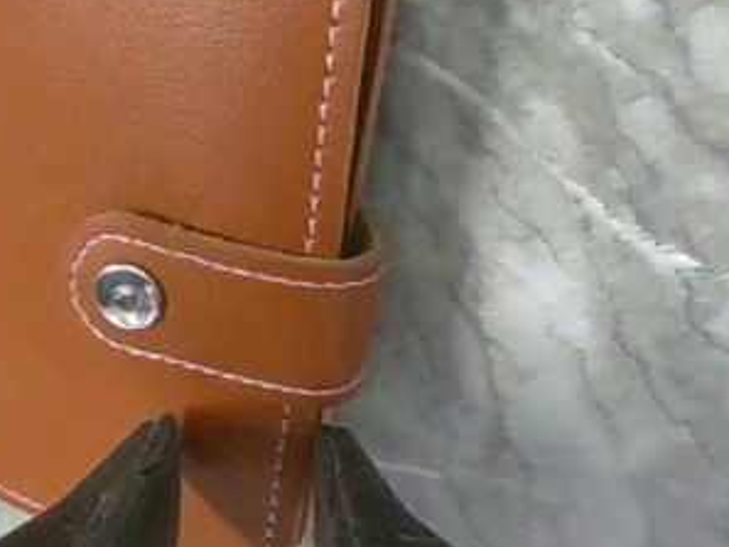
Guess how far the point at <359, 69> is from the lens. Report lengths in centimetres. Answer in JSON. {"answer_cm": 12.2}
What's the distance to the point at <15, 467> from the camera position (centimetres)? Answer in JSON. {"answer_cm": 16.9}
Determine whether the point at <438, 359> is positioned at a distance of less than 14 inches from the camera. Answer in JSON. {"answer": true}
